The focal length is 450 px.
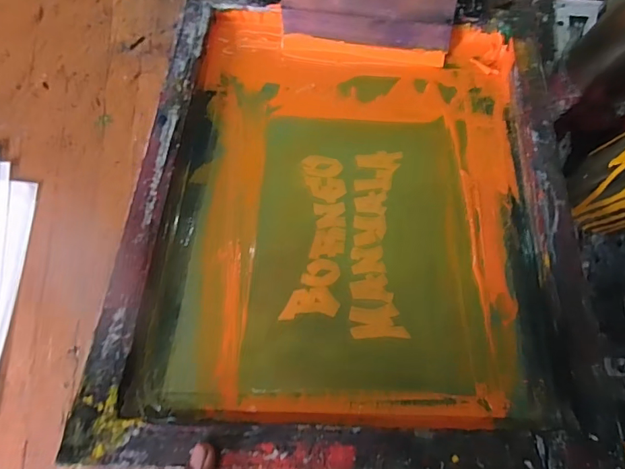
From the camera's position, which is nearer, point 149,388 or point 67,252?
point 149,388

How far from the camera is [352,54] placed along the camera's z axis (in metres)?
0.534

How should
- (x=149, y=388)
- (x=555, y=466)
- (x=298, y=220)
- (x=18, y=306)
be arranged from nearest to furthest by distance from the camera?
(x=555, y=466)
(x=149, y=388)
(x=298, y=220)
(x=18, y=306)

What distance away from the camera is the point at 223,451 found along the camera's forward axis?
32.6cm

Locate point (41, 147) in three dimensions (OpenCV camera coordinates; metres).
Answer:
(-0.308, -0.098, 0.560)

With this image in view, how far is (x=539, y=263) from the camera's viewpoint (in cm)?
40.1

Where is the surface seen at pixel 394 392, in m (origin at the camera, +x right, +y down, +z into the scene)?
(0.069, 0.131, 0.365)

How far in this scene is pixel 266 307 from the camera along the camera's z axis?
0.402m

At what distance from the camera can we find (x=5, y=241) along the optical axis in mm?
541

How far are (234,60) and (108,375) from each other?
0.360m

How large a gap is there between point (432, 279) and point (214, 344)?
0.657ft

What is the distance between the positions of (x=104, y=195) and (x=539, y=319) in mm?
489

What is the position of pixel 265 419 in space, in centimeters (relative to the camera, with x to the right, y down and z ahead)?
(-3.6, 14.7, 35.9)

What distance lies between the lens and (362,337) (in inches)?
15.22

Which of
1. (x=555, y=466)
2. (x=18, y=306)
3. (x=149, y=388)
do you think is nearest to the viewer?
(x=555, y=466)

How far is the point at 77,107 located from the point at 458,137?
1.453 ft

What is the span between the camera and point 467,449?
1.039 ft

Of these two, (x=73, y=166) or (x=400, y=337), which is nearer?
(x=400, y=337)

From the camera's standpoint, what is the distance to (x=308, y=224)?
0.438 m

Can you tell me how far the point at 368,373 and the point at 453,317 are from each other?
0.091 meters

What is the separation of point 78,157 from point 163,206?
0.657 feet

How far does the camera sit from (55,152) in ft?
1.836

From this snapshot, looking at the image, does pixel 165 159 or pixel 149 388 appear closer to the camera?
pixel 149 388
